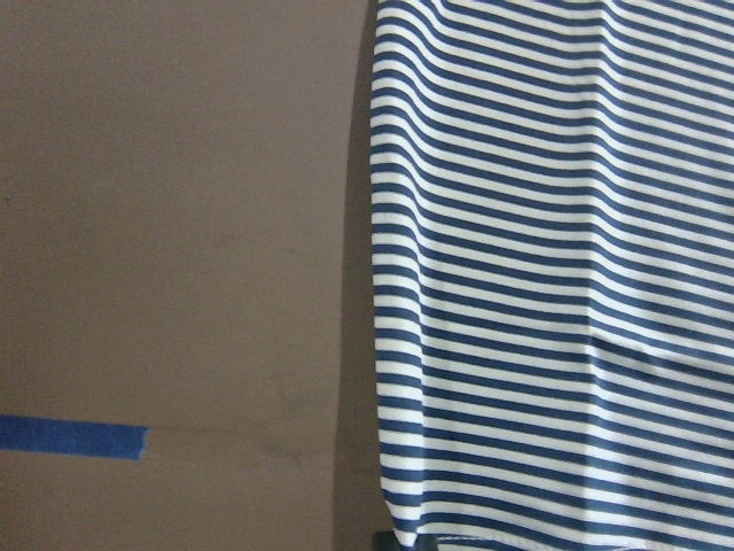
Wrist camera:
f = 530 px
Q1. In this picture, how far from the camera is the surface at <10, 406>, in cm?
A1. Approximately 17 centimetres

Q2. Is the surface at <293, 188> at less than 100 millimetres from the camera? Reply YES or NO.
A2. NO

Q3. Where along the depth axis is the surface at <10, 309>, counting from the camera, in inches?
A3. Approximately 7 inches

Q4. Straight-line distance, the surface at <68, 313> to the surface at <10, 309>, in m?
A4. Approximately 0.02 metres

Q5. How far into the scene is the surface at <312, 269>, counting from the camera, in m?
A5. Approximately 0.18 metres

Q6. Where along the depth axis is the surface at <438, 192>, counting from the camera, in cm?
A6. Approximately 19 centimetres

